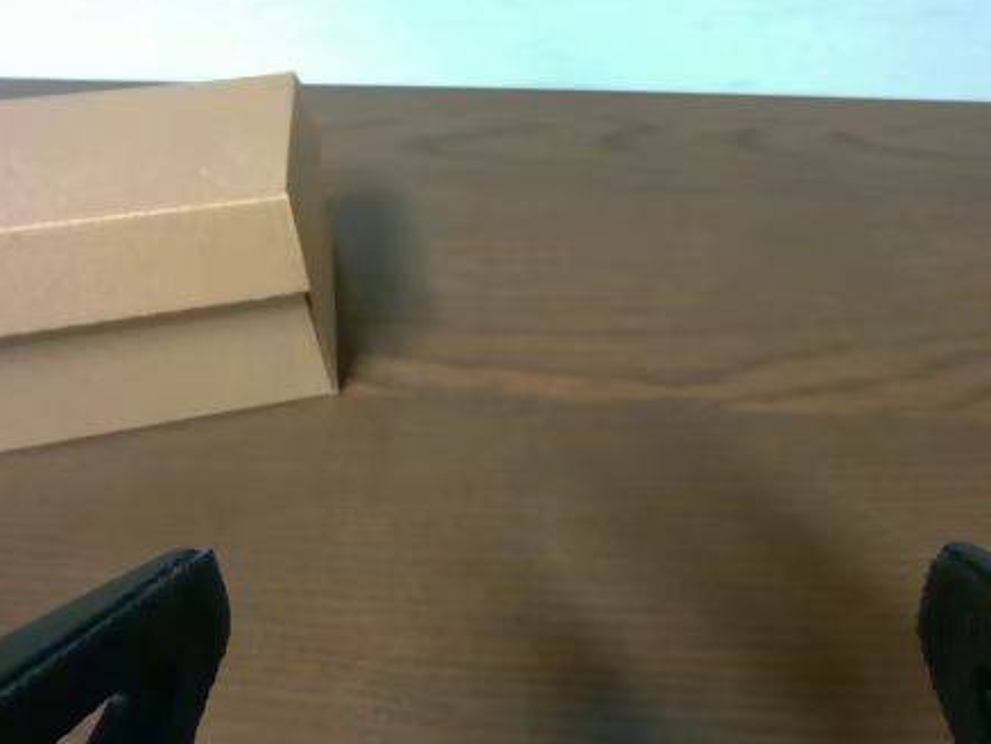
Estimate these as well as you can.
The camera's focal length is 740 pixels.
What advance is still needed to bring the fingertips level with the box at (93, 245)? 0.171 m more.
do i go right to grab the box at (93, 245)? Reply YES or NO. NO
